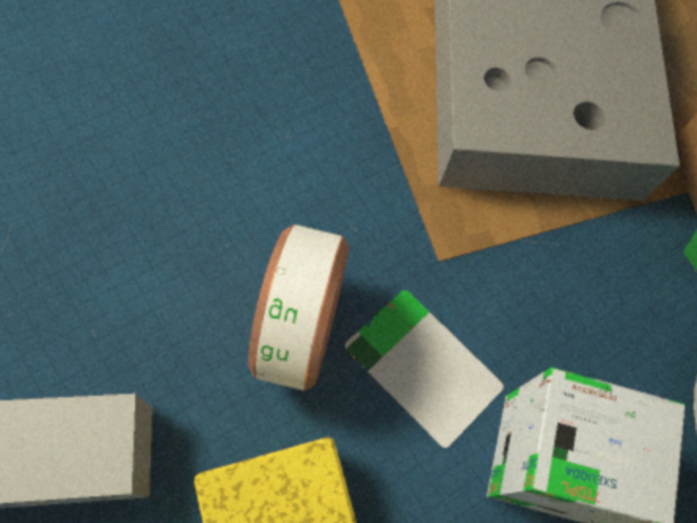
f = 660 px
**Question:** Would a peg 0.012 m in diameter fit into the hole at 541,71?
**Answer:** yes

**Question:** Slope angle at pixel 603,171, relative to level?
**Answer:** 90 degrees

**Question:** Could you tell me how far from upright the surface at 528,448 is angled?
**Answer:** 0 degrees

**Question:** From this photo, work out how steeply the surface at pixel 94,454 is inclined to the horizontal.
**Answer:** 0 degrees

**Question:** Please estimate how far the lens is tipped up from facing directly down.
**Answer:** 22 degrees

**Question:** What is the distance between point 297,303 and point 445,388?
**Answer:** 0.123 m

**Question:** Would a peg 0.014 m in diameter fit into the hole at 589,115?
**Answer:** yes

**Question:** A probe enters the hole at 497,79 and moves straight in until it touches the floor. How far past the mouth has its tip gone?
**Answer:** 0.009 m

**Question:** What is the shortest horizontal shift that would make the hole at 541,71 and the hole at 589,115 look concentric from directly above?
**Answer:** 0.042 m

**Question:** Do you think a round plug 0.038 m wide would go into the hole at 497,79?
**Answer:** no

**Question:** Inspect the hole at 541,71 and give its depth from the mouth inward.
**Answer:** 0.004 m

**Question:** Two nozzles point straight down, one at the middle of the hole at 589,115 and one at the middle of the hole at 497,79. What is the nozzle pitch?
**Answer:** 0.062 m

